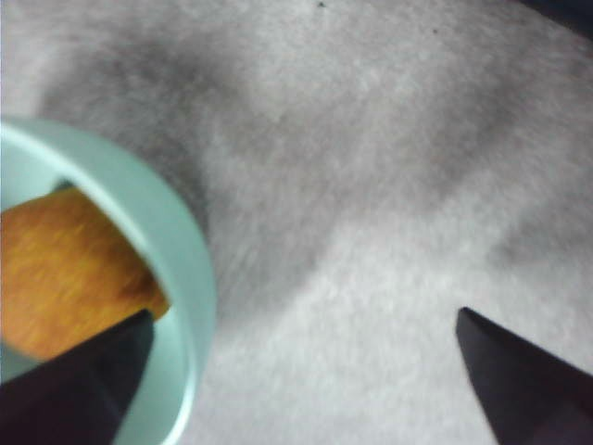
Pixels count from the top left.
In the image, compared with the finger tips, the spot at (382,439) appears lower.
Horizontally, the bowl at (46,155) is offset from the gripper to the left.
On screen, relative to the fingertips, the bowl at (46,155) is higher.
